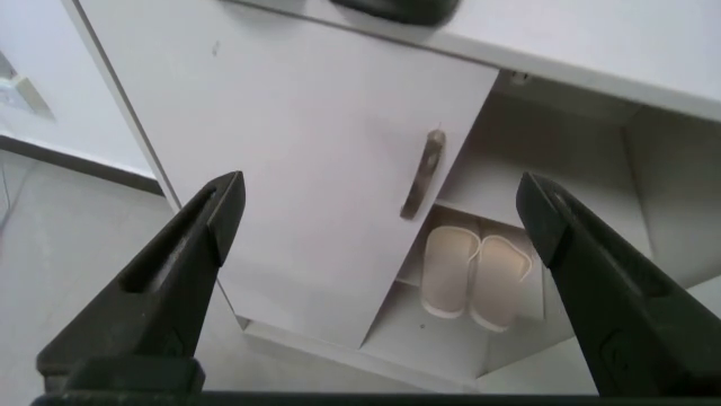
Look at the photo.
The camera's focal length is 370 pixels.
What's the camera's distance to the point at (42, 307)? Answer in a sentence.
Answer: Looking through the camera, the point at (42, 307) is about 81.1 cm away.
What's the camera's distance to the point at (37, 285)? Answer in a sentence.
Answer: Looking through the camera, the point at (37, 285) is about 83.3 cm away.
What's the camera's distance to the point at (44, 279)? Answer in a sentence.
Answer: Looking through the camera, the point at (44, 279) is about 84.1 cm away.
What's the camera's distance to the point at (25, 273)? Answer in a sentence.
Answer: Looking through the camera, the point at (25, 273) is about 84.5 cm away.
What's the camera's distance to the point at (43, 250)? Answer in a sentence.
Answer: Looking through the camera, the point at (43, 250) is about 87.2 cm away.
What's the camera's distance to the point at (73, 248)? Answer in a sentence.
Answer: Looking through the camera, the point at (73, 248) is about 87.7 cm away.
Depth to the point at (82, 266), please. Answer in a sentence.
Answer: Measured from the camera, the point at (82, 266) is 85.8 cm away.
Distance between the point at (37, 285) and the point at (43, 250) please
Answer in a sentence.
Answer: The direct distance between the point at (37, 285) and the point at (43, 250) works out to 8.7 cm.
